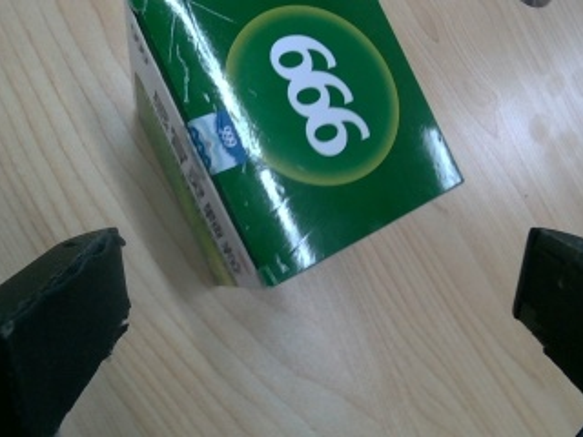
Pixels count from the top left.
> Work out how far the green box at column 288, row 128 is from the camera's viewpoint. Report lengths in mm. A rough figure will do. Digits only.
107
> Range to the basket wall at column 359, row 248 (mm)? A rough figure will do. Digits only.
No basket wall in this image.
